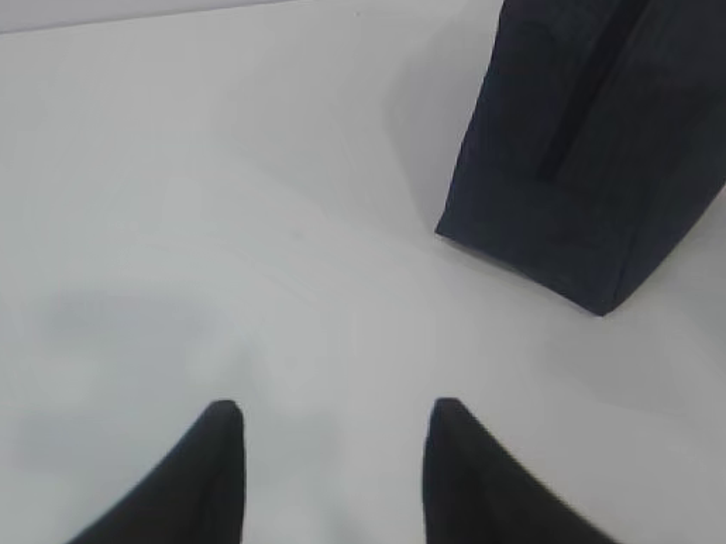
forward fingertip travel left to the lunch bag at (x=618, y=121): 0.259 metres
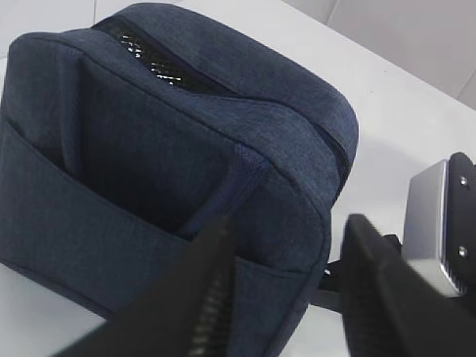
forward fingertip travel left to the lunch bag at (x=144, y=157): 0.145 metres
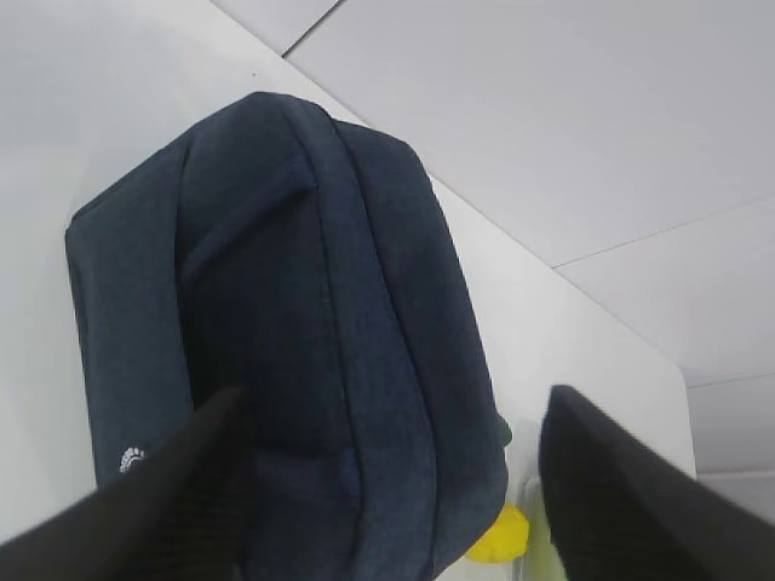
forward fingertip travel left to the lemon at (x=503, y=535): 0.270 metres
